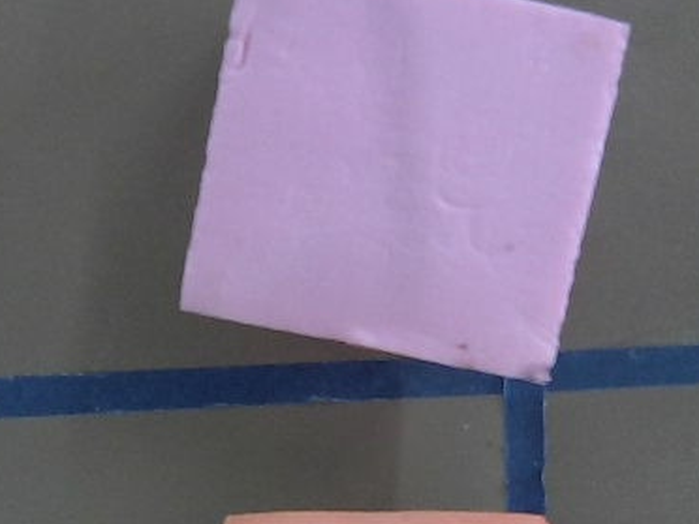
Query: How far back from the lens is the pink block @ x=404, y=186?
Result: 0.138 meters.
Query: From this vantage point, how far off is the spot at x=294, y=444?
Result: 0.204 meters.
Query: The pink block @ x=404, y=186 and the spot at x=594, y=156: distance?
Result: 0.031 meters.
